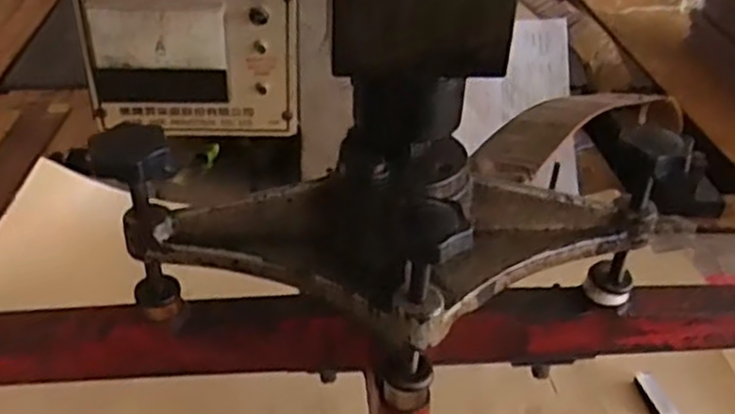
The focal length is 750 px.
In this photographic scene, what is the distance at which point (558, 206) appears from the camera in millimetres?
365

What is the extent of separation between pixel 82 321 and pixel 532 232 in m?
0.231

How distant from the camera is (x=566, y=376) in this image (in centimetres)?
49.7

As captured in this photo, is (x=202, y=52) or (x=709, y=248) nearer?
(x=202, y=52)

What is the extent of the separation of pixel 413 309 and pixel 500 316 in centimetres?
10.0

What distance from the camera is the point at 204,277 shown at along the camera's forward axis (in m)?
0.386

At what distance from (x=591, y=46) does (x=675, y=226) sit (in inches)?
9.14

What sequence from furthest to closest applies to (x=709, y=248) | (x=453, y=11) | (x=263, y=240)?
(x=709, y=248), (x=263, y=240), (x=453, y=11)

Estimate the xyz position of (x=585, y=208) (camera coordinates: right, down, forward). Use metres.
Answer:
(0.107, 0.001, 0.368)

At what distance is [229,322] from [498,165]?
7.58 inches

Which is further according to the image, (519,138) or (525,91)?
(525,91)

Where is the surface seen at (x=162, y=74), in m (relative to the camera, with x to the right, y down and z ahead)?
(-0.156, -0.100, 0.579)

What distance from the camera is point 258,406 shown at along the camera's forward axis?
460 millimetres

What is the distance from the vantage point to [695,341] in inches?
16.63

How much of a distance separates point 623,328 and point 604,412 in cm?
9.1

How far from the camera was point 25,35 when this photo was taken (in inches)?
38.62

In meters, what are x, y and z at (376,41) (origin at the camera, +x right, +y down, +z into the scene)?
(0.003, -0.062, 0.286)

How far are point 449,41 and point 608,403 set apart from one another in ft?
0.972

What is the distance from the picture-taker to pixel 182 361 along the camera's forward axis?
39.5cm

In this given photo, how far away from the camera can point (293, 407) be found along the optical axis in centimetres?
46.1

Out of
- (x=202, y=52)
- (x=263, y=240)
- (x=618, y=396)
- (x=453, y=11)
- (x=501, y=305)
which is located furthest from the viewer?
(x=202, y=52)

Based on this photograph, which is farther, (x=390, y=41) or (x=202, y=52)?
(x=202, y=52)

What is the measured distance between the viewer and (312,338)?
1.291 feet
